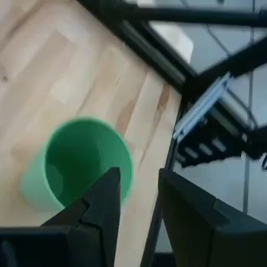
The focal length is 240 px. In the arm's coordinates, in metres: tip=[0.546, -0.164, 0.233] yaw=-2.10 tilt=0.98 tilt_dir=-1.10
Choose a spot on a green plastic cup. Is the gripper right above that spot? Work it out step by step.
Green plastic cup: pixel (78, 172)
Going straight down, the gripper lands at: (7, 215)
Offset right in the image ≈ 0.066 m
Offset up in the image ≈ 0.054 m
Image right, in the arm's axes = (cos(yaw), sin(yaw)) = (cos(-2.10), sin(-2.10)) = (-0.505, -0.863)
Image up, in the arm's axes = (-sin(yaw), cos(yaw)) = (0.863, -0.505)
Move = offset right × image right + offset up × image up = 0.066 × (-0.505, -0.863) + 0.054 × (0.863, -0.505) = (0.013, -0.084) m
Goal = tip + move = (0.546, -0.164) + (0.013, -0.084) = (0.559, -0.248) m
Distance to move = √(0.013² + (-0.084)²) = 0.085 m
Lined up (within 0.02 m)? 0.085 ≥ 0.02, so no
